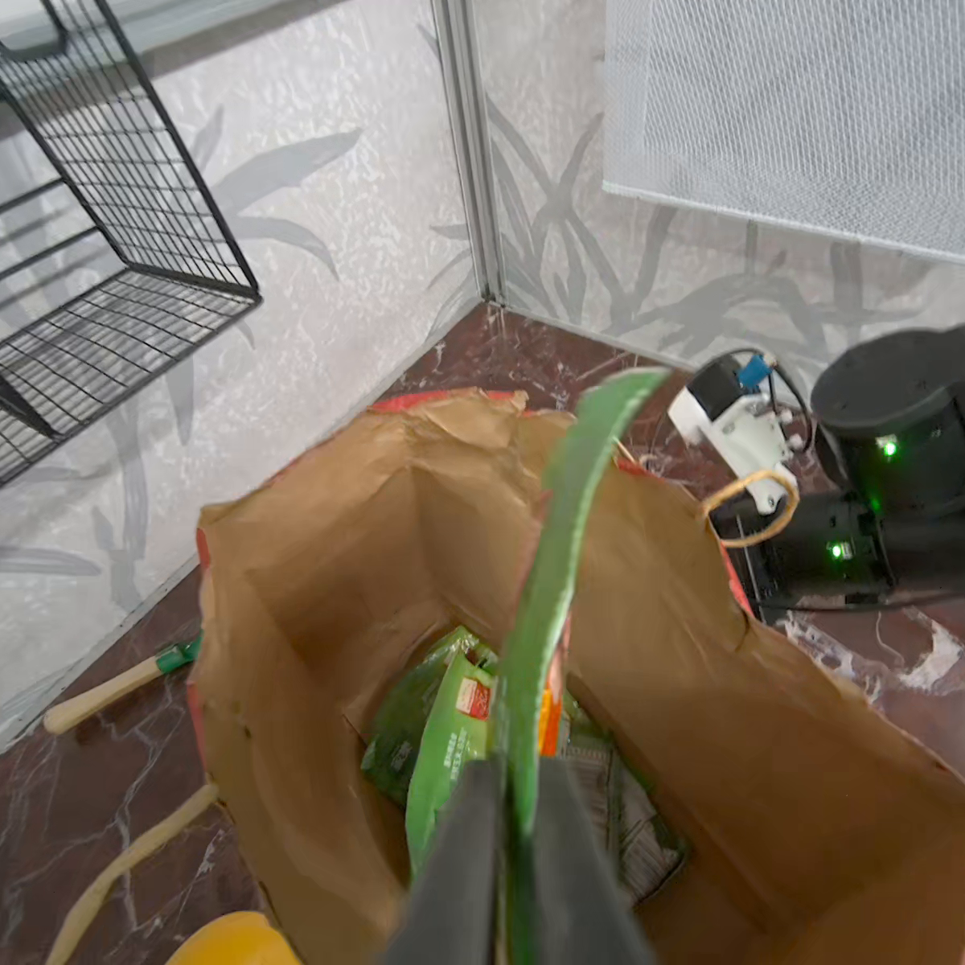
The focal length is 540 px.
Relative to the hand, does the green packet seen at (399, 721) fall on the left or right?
left

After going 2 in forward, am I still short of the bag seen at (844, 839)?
yes

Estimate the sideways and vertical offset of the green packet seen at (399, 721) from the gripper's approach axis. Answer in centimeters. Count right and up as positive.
[-8.6, -25.3]

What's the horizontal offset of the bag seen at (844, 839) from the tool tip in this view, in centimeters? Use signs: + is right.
14.3

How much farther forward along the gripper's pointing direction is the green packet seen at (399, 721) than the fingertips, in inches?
9.0

